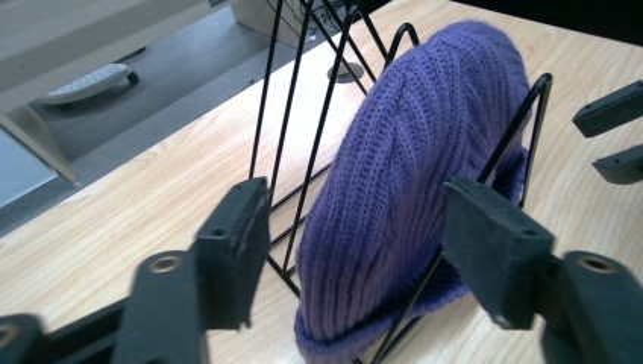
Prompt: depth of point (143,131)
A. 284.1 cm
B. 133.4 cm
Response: B

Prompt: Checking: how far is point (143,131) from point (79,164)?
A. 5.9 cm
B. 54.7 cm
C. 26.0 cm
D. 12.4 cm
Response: C

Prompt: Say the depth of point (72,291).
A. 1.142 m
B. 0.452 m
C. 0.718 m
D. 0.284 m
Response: D

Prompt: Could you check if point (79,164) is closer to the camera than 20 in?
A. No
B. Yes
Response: A

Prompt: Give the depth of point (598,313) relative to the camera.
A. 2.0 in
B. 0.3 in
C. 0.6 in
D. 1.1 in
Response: A

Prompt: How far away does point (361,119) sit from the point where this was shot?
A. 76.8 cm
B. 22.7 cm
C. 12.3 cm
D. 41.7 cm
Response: C

